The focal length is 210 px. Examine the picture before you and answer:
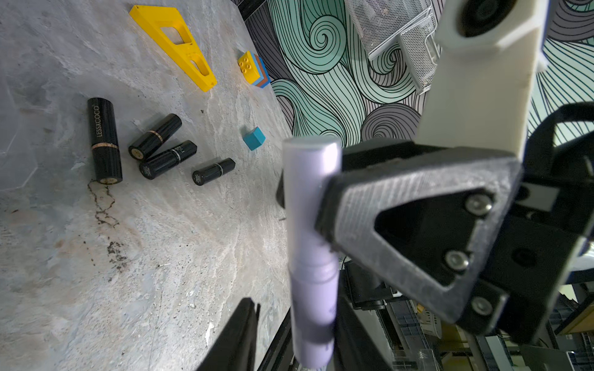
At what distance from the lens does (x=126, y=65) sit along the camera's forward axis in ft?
0.866

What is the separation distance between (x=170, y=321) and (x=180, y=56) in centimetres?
35.1

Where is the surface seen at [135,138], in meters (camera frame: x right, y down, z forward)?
(-0.183, -0.055, 0.242)

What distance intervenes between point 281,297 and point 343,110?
55.1cm

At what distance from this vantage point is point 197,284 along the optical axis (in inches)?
9.63

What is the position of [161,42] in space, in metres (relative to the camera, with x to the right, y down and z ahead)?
(-0.200, -0.209, 0.317)

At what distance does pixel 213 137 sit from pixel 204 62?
0.138 meters

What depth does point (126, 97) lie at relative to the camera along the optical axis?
0.821ft

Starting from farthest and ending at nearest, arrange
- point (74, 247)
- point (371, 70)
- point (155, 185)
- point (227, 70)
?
point (371, 70)
point (227, 70)
point (155, 185)
point (74, 247)

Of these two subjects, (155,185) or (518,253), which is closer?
(518,253)

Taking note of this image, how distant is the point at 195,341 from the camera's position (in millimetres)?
221

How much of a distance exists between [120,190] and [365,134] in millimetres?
633

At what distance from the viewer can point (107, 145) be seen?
0.653 ft

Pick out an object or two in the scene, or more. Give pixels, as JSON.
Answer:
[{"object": "lavender tube", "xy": [311, 208]}]

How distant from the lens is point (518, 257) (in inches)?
3.22

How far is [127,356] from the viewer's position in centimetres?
17.4

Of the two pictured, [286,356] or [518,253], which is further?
[286,356]

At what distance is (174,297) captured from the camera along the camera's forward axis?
218 mm
